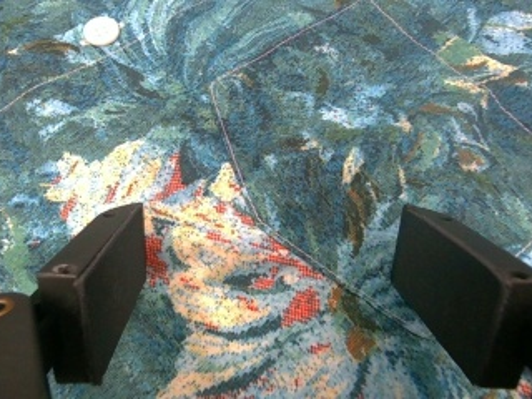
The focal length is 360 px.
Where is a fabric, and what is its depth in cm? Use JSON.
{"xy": [276, 118], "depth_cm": 12.9}
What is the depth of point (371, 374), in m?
0.083
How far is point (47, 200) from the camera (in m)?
0.115
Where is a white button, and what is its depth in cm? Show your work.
Pixel: (100, 30)
Opposite edges: (83, 31), (118, 31)
Apparent size = 118 − 83 = 35 px
True size ≈ 1.4 cm
Distance = focal length × true size ÷ apparent size = 360 × 1.4 ÷ 35 = 14.4 cm
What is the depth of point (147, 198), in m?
0.116
